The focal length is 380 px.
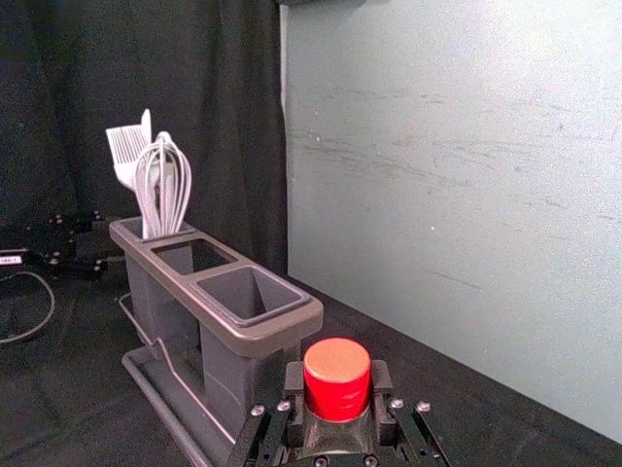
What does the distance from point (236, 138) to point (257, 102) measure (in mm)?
102

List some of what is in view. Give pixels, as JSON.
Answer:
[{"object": "red cap", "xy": [337, 378]}]

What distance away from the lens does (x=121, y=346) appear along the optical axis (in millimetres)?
440

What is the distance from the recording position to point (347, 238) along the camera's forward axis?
3.058 ft

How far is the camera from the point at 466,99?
65.9cm

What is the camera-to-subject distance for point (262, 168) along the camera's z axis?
3.262ft

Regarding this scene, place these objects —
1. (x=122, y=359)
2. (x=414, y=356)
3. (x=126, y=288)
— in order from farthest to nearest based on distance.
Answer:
1. (x=126, y=288)
2. (x=414, y=356)
3. (x=122, y=359)

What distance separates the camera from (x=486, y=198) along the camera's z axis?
0.674 m

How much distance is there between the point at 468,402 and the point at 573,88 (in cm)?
47.0

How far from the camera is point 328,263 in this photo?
1.001 meters

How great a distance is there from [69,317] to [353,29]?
724 mm

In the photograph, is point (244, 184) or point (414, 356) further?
point (244, 184)

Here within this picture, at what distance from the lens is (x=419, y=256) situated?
2.621 feet

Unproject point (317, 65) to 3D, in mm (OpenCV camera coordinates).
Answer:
(15, -386, 873)

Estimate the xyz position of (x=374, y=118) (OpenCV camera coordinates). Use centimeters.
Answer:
(13.4, -24.2, 79.8)

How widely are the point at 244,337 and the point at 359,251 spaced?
0.736 meters

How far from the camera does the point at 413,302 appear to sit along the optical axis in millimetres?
837

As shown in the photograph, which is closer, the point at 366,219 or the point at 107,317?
the point at 107,317
